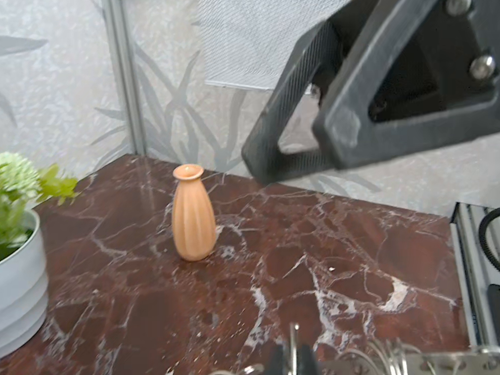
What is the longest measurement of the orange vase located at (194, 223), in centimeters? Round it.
Estimated 13 centimeters.

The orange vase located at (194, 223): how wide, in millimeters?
I'd estimate 54 millimeters.

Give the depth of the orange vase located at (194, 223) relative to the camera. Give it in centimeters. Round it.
47 centimeters from the camera.

